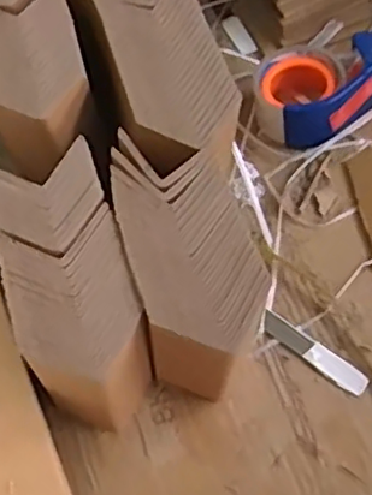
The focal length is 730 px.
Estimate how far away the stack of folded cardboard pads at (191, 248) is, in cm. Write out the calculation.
Edge pixels: (128, 135), (196, 395)
Real size ≈ 21.3 cm
Size in the image = sqrt((196 - 128)^2 + (395 - 135)^2) = 269 px
Depth = focal length * real size / size in the image = 730 * 21.3 / 269 = 57.8 cm
